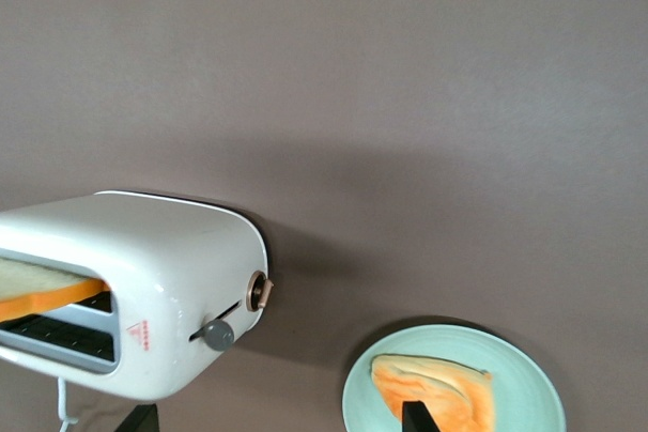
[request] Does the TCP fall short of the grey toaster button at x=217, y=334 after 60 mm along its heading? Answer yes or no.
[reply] Yes.
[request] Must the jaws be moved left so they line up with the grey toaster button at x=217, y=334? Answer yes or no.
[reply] Yes.
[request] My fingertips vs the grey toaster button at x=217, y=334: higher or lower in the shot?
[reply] Lower.
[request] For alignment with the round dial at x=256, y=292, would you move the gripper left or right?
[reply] Left.
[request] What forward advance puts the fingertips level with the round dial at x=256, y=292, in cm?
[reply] 23.3 cm.
